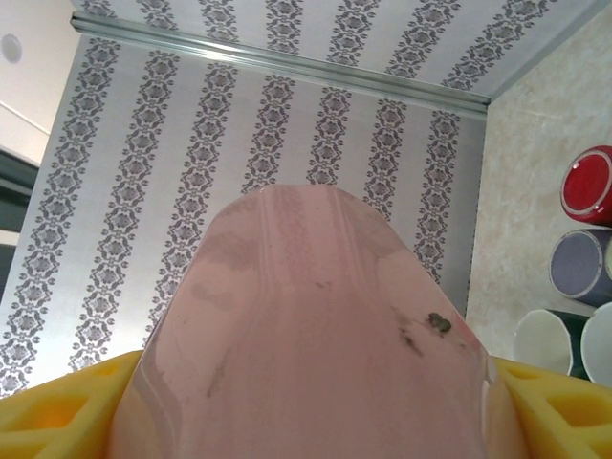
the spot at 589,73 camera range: 540 mm
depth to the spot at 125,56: 841 mm
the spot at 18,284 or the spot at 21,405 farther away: the spot at 18,284
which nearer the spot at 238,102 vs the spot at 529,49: the spot at 529,49
